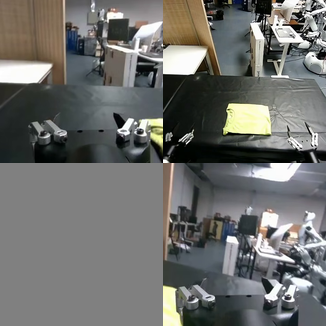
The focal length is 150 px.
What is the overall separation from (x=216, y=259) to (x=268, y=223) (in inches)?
168.97

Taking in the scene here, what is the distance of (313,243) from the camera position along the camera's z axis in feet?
8.751

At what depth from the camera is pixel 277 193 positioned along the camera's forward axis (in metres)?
7.767

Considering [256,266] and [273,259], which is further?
[256,266]

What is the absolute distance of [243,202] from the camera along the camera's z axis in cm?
766.1

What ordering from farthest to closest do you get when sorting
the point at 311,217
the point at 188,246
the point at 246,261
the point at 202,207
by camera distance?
the point at 202,207 > the point at 188,246 > the point at 246,261 > the point at 311,217

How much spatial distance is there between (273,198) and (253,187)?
117.1 centimetres

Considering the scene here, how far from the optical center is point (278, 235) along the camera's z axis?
2597 mm

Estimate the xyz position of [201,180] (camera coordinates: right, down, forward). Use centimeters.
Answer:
(-220.2, -328.9, 732.7)

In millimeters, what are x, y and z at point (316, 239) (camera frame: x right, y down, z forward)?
(1254, -80, 2715)

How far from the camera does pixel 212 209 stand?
7.503 m

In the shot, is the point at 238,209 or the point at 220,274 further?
the point at 238,209

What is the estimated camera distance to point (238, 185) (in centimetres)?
751.0

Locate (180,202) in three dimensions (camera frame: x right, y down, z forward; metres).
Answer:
(-2.906, -1.936, 6.399)

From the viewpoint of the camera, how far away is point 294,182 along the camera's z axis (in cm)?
649.0

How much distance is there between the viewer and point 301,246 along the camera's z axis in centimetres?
278.4

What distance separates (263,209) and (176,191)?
430.4 centimetres

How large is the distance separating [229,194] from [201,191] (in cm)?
143.0

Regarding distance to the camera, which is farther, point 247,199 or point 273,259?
point 247,199

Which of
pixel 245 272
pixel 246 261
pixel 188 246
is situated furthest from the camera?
pixel 188 246

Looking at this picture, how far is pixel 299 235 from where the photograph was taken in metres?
2.921

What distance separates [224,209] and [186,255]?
4270 mm

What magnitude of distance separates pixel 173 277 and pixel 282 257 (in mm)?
1237
